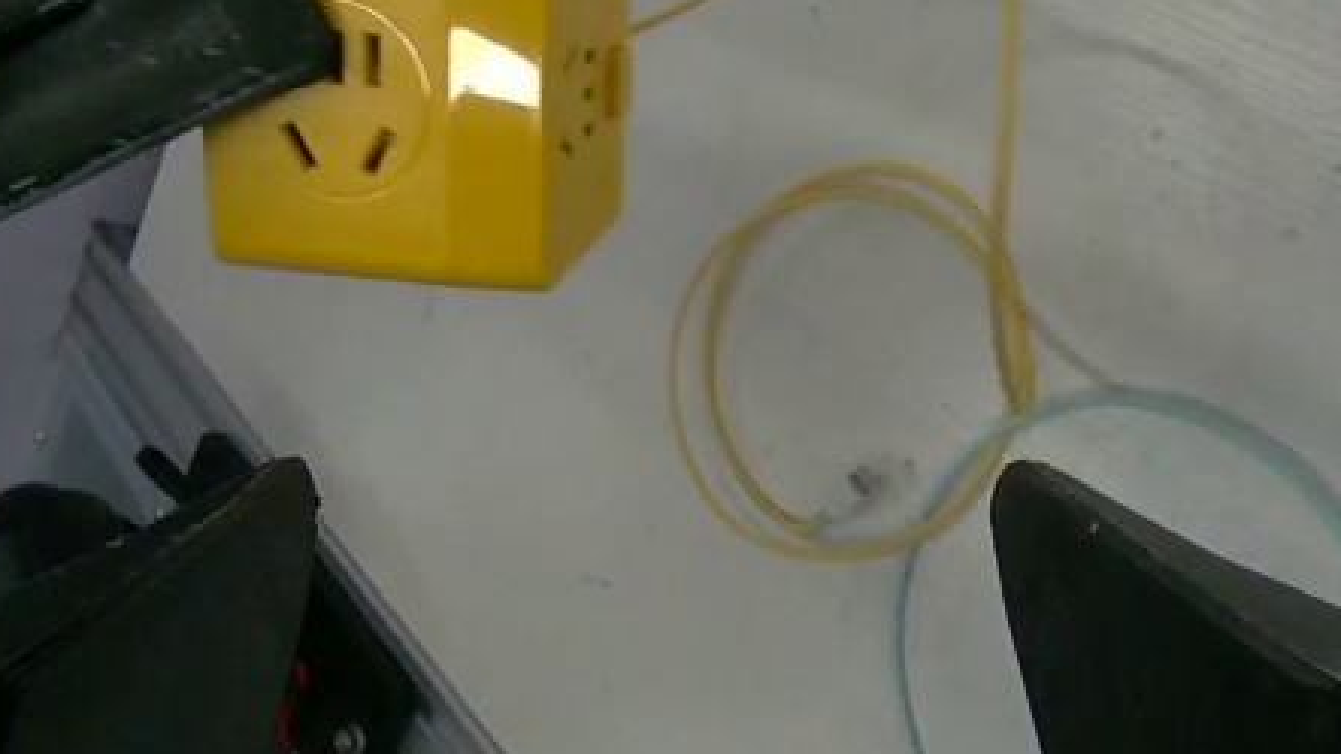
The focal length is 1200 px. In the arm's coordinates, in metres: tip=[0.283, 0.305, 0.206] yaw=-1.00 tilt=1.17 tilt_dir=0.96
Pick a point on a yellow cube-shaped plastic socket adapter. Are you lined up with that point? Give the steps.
Yellow cube-shaped plastic socket adapter: at (461, 162)
Spot straight below the gripper: (1179, 508)
Offset right in the picture ~ -0.039 m
Offset up in the picture ~ 0.051 m
Picture right, in the arm's axes = (cos(yaw), sin(yaw)) = (cos(-1.00), sin(-1.00)) = (0.540, -0.841)
Picture up, in the arm's axes = (-sin(yaw), cos(yaw)) = (0.841, 0.540)
Move = offset right * picture right + offset up * picture up = -0.039 * (0.540, -0.841) + 0.051 * (0.841, 0.540) = (0.022, 0.060) m
Goal = tip + move = (0.283, 0.305) + (0.022, 0.060) = (0.305, 0.365) m
Length of the move = sqrt(0.022**2 + 0.060**2) = 0.064 m
Lined up (within 0.02 m)? 0.064 >= 0.02, so no
